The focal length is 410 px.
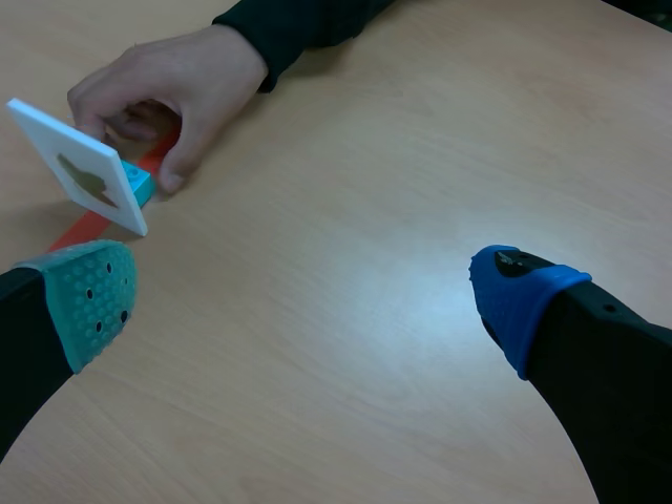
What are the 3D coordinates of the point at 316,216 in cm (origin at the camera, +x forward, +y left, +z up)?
(32.0, 2.0, 2.6)

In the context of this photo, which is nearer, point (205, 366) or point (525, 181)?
point (205, 366)

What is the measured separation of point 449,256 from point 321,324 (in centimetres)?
11.3

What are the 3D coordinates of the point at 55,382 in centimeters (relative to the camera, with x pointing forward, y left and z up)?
(8.8, 6.3, -2.9)

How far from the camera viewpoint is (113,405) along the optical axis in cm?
25.0

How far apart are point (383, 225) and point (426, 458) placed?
16.6 centimetres

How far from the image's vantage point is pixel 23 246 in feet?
0.938

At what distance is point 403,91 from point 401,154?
7.4 centimetres

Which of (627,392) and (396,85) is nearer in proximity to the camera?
(627,392)

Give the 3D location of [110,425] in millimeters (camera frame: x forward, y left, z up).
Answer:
(246, 140, -107)

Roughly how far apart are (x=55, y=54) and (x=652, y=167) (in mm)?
554

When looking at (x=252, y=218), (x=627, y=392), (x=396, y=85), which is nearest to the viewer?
(x=627, y=392)

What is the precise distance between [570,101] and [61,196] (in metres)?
0.464

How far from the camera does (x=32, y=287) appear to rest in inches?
3.14

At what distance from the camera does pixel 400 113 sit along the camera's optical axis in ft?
1.222

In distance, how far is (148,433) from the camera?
0.809 ft

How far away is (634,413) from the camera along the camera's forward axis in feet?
0.213

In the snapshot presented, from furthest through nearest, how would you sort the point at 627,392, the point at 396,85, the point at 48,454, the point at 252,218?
1. the point at 396,85
2. the point at 252,218
3. the point at 48,454
4. the point at 627,392

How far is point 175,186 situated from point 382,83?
0.693 ft

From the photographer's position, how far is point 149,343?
0.269 metres

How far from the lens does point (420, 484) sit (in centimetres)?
25.2

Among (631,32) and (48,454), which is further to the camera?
(631,32)

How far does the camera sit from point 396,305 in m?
0.299
